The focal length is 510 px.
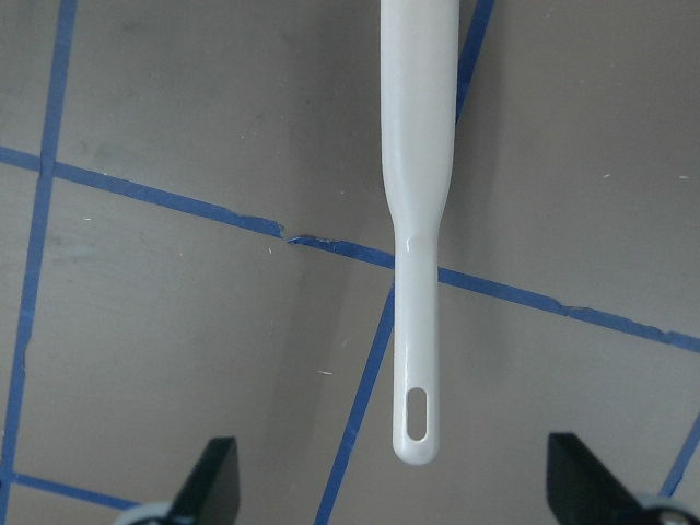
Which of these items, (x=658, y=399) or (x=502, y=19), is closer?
(x=502, y=19)

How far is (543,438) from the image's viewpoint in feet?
1.195

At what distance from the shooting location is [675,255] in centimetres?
32.9

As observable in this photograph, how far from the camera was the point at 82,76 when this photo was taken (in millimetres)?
310

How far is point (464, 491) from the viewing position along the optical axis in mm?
377

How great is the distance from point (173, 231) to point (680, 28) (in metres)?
0.335

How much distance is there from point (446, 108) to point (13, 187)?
279 mm

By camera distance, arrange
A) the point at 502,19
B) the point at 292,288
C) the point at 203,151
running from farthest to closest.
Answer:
the point at 292,288 > the point at 203,151 > the point at 502,19

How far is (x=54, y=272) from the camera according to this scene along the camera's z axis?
341mm

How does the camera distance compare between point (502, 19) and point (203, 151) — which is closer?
point (502, 19)

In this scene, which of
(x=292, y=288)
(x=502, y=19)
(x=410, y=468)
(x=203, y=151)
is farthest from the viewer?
(x=410, y=468)

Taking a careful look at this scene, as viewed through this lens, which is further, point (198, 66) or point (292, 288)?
point (292, 288)

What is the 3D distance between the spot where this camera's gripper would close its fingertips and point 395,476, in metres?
0.239

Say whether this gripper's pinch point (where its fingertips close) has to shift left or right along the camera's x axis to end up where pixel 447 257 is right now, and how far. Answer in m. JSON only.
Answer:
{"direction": "right", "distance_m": 0.049}

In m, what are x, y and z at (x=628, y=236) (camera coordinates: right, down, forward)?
(0.176, -0.015, 0.327)

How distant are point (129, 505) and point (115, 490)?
1.6 cm

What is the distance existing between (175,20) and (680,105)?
1.016 feet

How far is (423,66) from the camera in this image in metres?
0.253

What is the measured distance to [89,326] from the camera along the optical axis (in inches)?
13.78

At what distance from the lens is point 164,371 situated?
14.08 inches

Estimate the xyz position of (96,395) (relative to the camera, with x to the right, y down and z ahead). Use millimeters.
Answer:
(-187, 98, 363)

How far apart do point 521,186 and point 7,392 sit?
387 millimetres

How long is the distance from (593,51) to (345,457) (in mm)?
317

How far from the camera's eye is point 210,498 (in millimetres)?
116

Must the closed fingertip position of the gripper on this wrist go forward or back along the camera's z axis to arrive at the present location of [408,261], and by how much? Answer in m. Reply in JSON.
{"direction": "forward", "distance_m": 0.105}

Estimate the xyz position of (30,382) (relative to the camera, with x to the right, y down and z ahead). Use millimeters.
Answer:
(-235, 89, 362)

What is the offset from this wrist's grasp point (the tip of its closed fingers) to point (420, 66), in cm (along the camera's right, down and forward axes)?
(2.1, -15.7, 9.4)
